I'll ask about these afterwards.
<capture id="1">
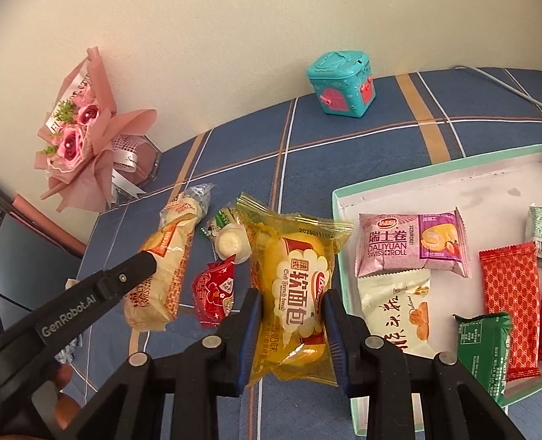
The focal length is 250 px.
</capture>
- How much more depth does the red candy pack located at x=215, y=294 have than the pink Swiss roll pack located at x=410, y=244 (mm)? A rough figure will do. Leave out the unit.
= 75
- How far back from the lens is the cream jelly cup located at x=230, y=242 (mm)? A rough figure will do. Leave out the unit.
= 270
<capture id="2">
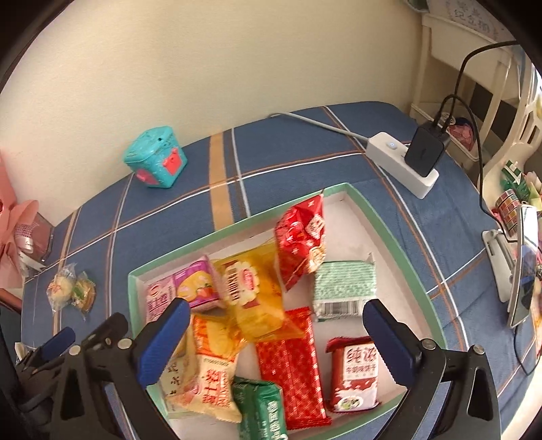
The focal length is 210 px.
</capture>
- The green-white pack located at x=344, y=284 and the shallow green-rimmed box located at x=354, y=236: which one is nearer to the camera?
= green-white pack
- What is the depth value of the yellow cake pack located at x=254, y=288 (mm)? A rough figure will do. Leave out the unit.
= 162
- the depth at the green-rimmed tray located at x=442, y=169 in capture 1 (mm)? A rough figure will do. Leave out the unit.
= 211
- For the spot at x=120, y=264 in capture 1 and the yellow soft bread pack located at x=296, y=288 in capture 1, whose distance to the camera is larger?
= spot at x=120, y=264 in capture 1
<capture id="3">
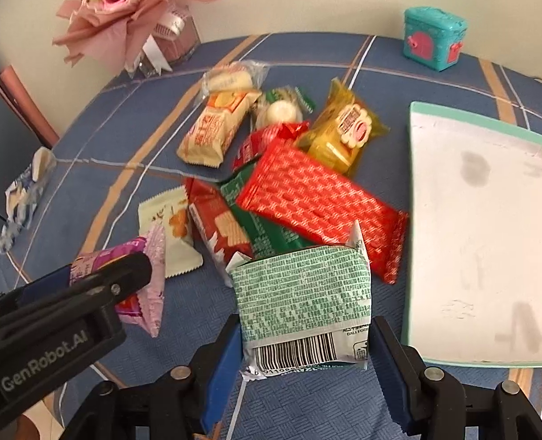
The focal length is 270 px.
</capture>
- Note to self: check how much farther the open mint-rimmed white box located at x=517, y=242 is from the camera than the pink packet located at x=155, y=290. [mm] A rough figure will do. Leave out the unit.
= 24
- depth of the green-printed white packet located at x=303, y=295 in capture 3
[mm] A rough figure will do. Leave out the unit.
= 107
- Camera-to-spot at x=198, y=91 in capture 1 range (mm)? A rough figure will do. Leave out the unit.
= 455
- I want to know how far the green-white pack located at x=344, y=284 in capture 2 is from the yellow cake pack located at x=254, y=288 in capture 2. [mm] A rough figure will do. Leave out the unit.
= 80
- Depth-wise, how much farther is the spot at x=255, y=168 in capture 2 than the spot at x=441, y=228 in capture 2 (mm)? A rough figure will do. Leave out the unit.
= 80
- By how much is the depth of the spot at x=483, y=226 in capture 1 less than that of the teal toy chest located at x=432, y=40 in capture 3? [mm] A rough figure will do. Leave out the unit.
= 90
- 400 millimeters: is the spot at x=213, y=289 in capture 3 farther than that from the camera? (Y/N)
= N
